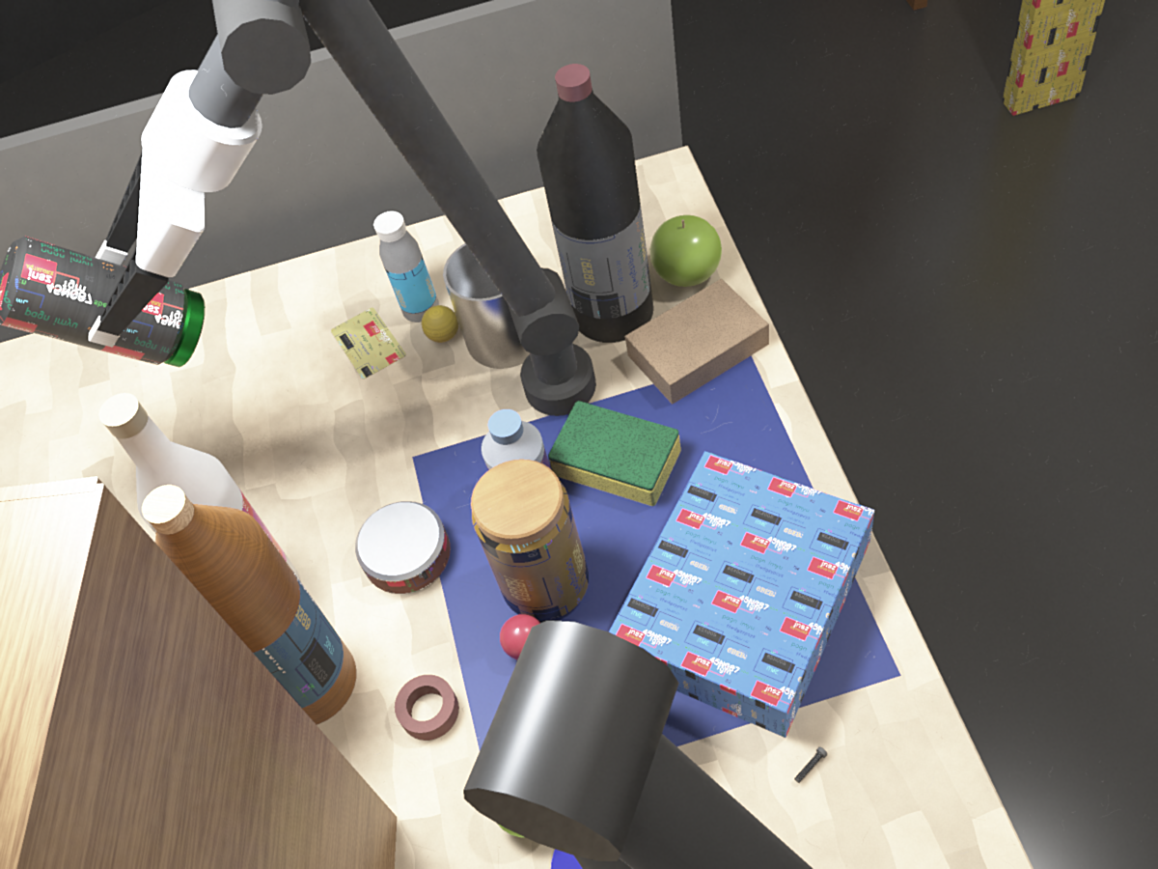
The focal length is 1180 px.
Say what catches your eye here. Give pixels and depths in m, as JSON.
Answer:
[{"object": "box", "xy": [697, 340], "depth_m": 1.178}]

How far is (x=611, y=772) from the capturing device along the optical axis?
1.387 ft

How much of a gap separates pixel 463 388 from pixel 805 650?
46.6 centimetres

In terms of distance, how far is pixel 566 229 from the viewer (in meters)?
1.108

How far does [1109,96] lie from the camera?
2530 mm

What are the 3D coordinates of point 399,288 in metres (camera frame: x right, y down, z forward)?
(-0.190, -0.155, 1.244)

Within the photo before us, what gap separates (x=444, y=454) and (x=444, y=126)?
381 mm

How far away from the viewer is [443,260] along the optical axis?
1.336 metres

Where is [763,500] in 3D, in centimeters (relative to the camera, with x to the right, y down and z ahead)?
(16.3, 5.8, 103.7)

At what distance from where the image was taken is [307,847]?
76.4cm

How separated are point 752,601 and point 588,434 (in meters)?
0.243

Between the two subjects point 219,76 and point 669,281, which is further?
point 669,281

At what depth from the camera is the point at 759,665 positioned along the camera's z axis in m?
0.951

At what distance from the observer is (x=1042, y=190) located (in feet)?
7.888

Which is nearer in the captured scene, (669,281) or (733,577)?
(733,577)

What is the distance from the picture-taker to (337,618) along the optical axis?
1094 millimetres

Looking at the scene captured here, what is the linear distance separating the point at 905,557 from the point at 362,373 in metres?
1.104

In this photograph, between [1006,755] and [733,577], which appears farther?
[1006,755]
